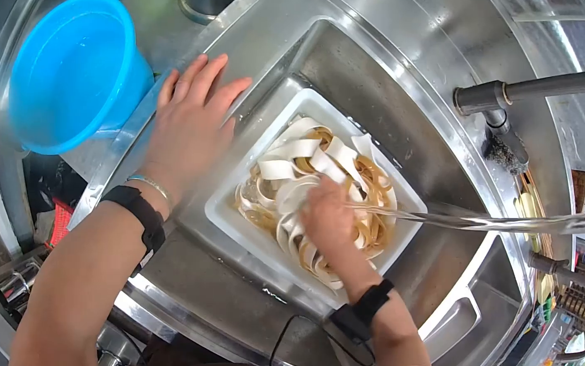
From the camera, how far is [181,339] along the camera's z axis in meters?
0.297

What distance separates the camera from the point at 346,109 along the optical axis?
59.4 cm

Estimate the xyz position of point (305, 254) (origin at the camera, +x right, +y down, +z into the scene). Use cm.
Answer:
(3.1, 15.5, 53.9)

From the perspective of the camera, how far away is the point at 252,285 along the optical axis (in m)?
0.561

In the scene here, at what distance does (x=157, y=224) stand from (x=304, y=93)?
0.366 meters

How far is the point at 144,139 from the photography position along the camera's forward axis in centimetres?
28.0

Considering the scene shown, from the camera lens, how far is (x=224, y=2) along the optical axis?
11.57 inches

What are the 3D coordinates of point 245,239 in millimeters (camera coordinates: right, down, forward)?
(-93, 113, 490)

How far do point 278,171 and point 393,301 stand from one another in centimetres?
31.8

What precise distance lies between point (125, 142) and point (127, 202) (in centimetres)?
12.9

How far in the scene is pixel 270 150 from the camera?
534 mm

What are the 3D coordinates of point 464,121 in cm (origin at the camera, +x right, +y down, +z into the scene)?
(28.8, -10.0, 34.5)

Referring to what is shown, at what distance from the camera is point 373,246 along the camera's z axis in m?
0.580

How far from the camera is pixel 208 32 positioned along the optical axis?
0.914ft

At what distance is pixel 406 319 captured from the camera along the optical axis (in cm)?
33.0
